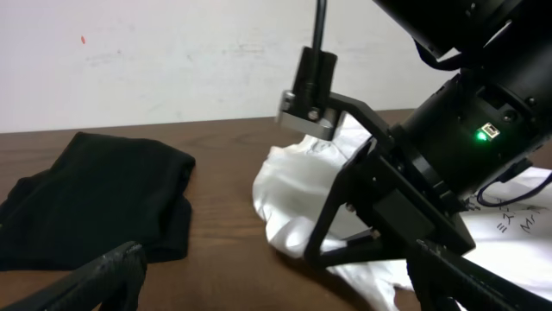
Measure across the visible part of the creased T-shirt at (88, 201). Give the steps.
Real span ≈ 21.6 cm
Edges: (6, 201), (186, 201)
Apparent span = 186 - 6 = 180 px
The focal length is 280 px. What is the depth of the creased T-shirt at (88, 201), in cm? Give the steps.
Depth = focal length · real span / apparent span = 280 · 21.6 / 180 = 33.6 cm
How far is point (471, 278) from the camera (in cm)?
6.9
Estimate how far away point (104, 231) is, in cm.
29.6
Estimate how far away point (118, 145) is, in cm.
40.9
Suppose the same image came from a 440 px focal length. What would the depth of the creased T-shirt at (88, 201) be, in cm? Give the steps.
Depth = focal length · real span / apparent span = 440 · 21.6 / 180 = 52.8 cm
